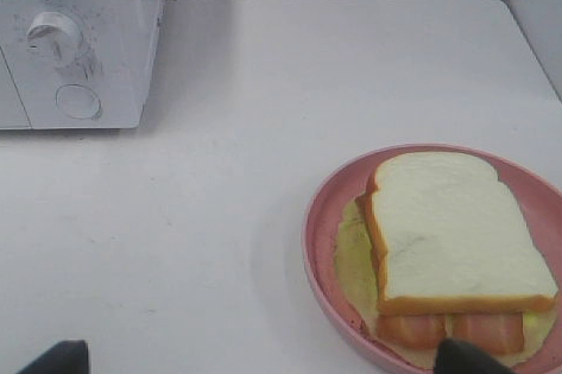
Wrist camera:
Prompt: Suppose the sandwich gets towed away from the round button at [79, 102]. Which side of the sandwich is at the back, right or left?
Response: left

Prompt: If I drag the sandwich straight away from the round button at [79, 102], which way does it move in the image, right or left?
Response: right

Prompt: If the picture loses rows of pixels from its top, does the sandwich outlast the round button at [79, 102]?
Response: yes

Prompt: Cutting away the image from the bottom up, is the round button at [79, 102] gone before the sandwich?
Response: no

